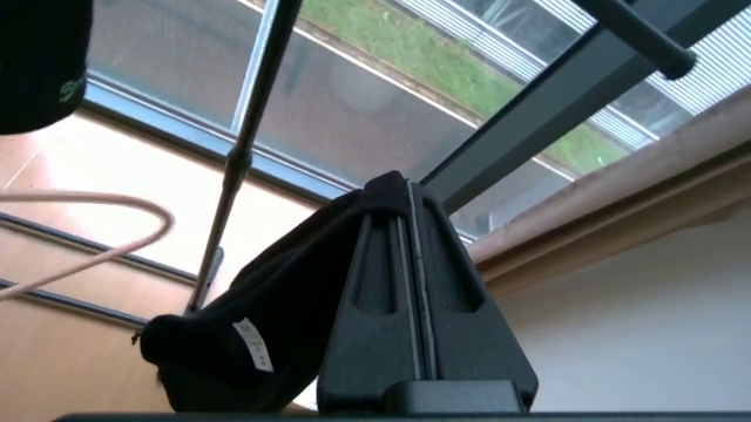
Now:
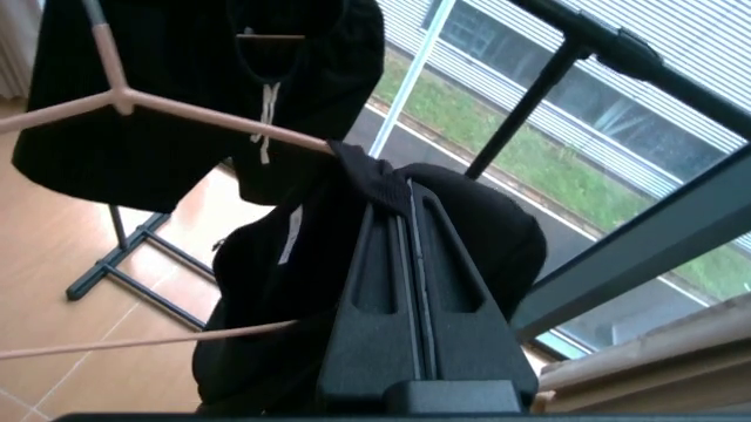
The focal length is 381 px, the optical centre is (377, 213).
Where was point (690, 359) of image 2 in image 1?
[548, 238]
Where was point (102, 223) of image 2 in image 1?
out of view
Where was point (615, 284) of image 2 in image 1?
[486, 177]
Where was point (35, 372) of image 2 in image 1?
out of view
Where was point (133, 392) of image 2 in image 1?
out of view
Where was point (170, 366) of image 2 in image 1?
out of view
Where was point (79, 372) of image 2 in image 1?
out of view
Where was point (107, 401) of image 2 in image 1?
out of view
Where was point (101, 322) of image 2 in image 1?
out of view
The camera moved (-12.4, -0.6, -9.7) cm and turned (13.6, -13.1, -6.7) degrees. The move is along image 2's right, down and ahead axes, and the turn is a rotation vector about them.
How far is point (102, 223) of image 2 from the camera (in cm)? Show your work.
Match in image 1: out of view, so can't triangulate
Depth ≈ 121.0 cm
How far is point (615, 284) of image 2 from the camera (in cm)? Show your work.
Match in image 1: (486, 177)
Lens distortion: small
With the camera's turn undone = (486, 177) rotated by (-13.6, 13.1, 6.7) degrees = (589, 289)
Shift in x = 589 - 615 = -26 px
Pixels from centre = 589 - 377 = 212 px
Depth = (focal length * move right - pixels from centre * move ahead) / shift = (381 * (-12.4) - 212 * (-9.7)) / (-26) = (-4724.4 - (-2056.4)) / (-26) = -2668 / (-26) = 102.6 cm
